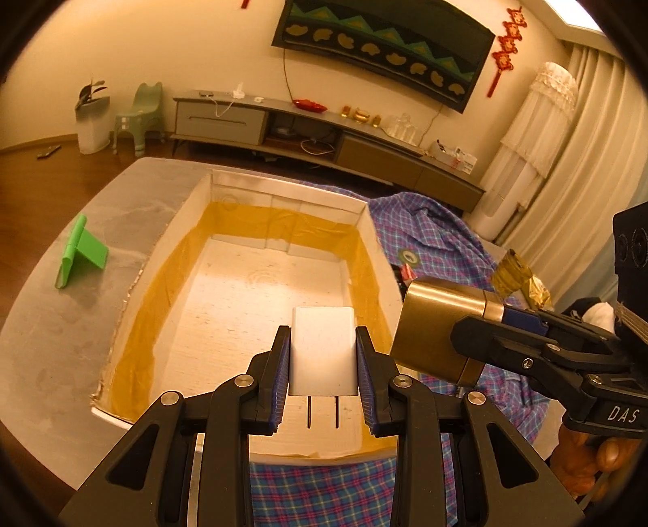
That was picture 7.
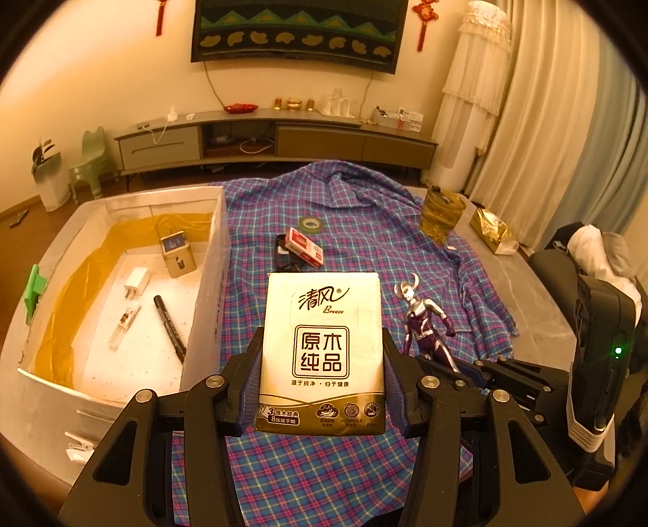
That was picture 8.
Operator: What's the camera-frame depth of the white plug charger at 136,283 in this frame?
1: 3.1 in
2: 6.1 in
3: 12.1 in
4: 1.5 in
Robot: 3
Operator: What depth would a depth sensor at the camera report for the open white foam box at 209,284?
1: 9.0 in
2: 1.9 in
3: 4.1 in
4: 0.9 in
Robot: 1
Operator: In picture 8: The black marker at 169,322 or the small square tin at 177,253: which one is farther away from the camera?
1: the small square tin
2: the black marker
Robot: 1
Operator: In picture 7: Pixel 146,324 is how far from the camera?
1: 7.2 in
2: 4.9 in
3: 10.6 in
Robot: 1
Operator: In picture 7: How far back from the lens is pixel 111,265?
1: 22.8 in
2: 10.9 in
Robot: 2
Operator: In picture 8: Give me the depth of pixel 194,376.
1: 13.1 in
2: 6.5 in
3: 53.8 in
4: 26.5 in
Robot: 2
